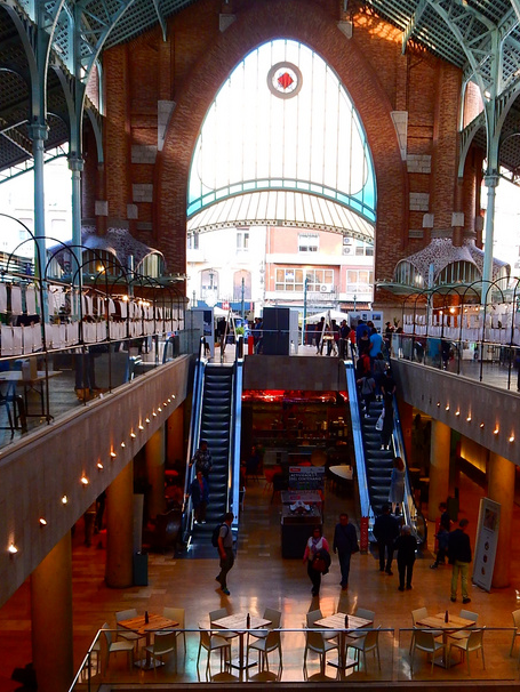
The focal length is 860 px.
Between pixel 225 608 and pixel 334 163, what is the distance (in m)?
33.1

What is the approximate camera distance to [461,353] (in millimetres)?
18028

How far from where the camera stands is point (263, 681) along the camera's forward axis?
11280 mm

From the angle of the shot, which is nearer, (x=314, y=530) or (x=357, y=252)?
(x=314, y=530)

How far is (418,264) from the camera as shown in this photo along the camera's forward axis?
38430mm

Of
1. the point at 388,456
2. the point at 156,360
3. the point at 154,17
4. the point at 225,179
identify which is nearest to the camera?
the point at 156,360

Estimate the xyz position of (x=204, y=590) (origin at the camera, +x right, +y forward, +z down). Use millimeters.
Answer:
(-1034, 15482, 4477)

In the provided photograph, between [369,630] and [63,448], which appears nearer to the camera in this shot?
[63,448]

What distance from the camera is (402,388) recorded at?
81.0 ft

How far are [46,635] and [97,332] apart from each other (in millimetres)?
5231

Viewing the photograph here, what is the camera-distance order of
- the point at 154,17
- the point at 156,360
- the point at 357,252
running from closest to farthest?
the point at 156,360
the point at 154,17
the point at 357,252

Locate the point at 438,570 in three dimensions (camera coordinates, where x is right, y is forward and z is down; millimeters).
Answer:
(3584, 16766, 4515)

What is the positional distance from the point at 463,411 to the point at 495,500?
1908 millimetres

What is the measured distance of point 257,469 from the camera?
91.5ft

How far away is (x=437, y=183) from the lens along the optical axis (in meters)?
38.7

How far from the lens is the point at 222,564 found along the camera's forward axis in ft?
50.7

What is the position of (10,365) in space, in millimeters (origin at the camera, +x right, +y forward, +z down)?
(-2132, 7664, 191)

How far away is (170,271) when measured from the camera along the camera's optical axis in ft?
126

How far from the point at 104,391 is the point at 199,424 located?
12.3 metres

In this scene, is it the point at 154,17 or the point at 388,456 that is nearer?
the point at 388,456

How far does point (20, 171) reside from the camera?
4147cm

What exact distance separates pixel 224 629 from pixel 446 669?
10.4 ft

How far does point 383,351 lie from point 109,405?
54.4 feet
